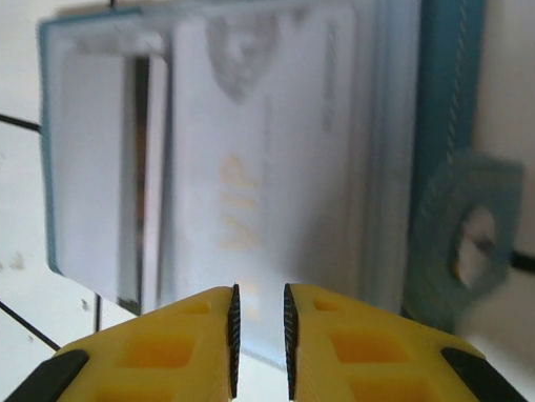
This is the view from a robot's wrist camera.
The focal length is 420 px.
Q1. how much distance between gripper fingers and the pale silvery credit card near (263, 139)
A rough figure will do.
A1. approximately 5 cm

